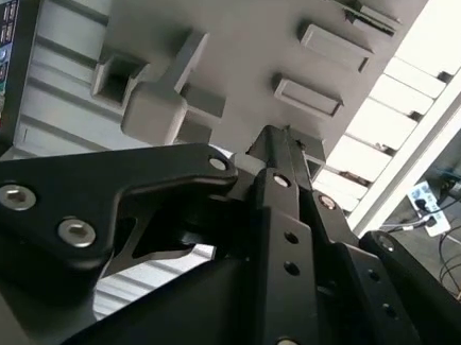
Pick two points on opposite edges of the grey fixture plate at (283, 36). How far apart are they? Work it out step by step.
Actual span: about 23.4 cm
Edge pixels: (108, 32), (402, 39)
Span in the image = sqrt((402 - 108)^2 + (39 - 32)^2) = 294 px
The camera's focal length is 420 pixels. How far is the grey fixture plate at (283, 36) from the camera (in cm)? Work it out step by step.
Depth = focal length * actual span / span in the image = 420 * 23.4 / 294 = 33.4 cm
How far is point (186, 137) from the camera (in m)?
0.35
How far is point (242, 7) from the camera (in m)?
0.32
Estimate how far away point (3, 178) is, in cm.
7.7
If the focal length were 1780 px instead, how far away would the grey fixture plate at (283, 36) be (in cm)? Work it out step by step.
Depth = focal length * actual span / span in the image = 1780 * 23.4 / 294 = 141.7 cm
